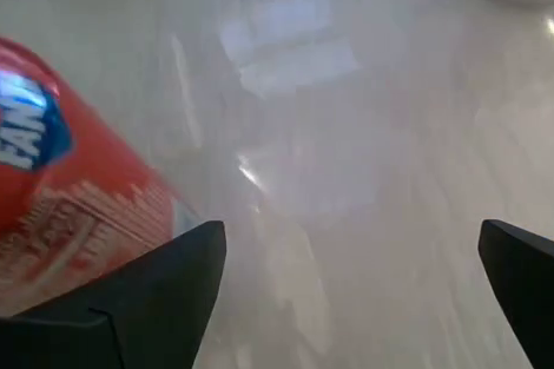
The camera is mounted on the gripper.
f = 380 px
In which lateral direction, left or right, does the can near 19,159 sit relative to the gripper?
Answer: left
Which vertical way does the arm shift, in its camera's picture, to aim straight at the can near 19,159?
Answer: up
